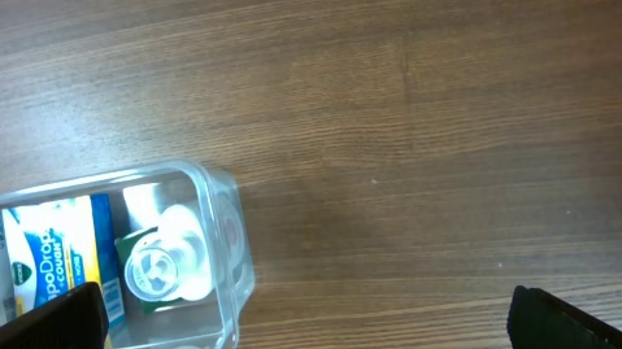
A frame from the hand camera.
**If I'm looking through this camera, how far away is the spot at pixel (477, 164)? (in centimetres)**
33.7

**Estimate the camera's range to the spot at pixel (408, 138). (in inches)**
13.5

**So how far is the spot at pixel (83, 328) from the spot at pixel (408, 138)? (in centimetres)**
29.1

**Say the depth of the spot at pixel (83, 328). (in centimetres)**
8.8

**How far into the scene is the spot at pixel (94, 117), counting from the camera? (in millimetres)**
377

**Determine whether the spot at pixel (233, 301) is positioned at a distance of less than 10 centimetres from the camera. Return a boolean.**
false

